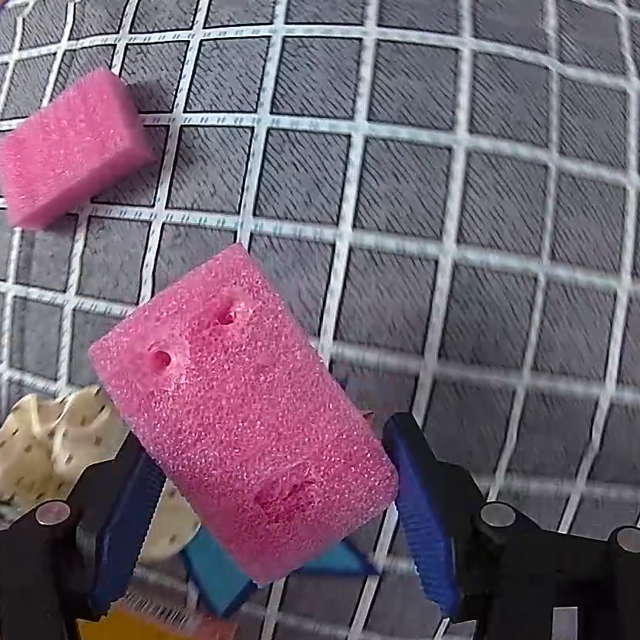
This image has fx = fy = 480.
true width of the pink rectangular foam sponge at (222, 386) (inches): 1.7
